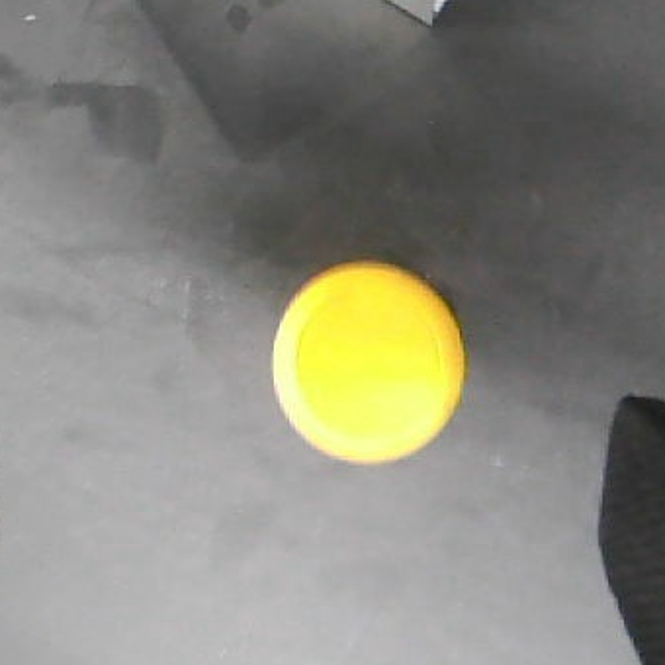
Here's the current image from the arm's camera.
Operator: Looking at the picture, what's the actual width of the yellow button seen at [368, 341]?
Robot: 39mm.
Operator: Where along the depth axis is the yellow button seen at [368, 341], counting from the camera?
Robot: 198mm.
